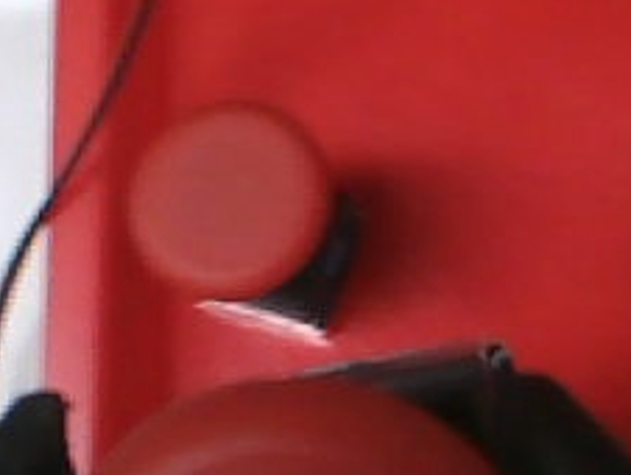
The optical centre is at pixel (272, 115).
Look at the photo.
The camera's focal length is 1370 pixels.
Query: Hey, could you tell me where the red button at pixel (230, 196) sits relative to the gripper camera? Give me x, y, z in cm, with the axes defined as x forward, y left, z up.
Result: (25.7, 0.8, -1.5)
